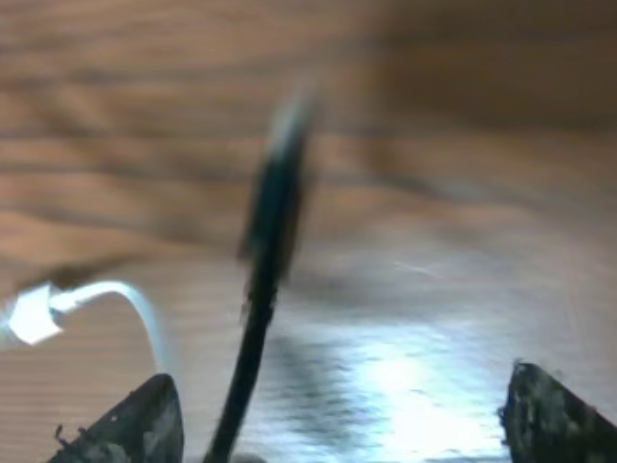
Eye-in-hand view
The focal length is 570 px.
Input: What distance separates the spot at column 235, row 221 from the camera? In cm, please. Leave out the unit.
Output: 17.8
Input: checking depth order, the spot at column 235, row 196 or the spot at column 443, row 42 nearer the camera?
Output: spot at column 443, row 42
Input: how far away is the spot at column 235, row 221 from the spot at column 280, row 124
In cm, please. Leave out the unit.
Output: 3.3
